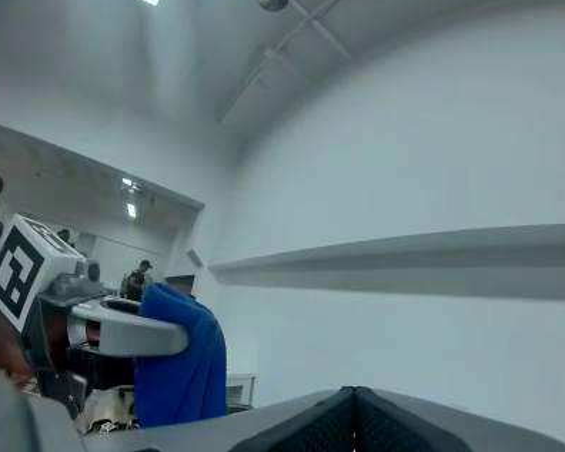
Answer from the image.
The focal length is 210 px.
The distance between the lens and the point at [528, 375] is 21.7 centimetres.
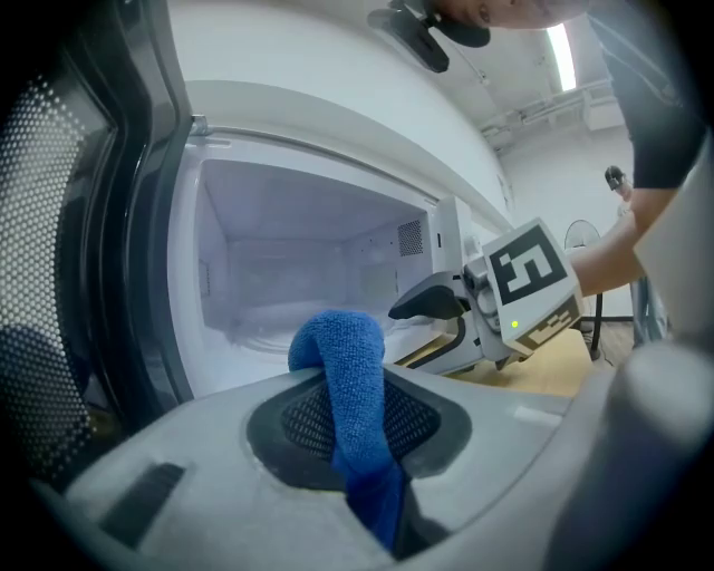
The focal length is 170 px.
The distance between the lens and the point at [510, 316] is 10.4 centimetres.
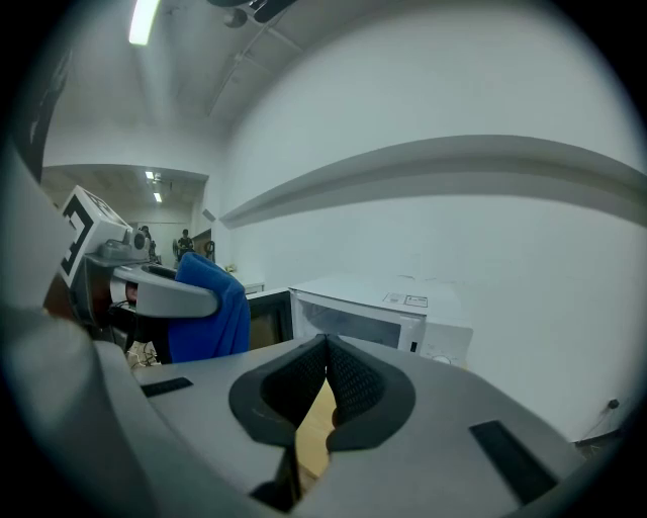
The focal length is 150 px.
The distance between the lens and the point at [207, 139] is 163.5 centimetres.
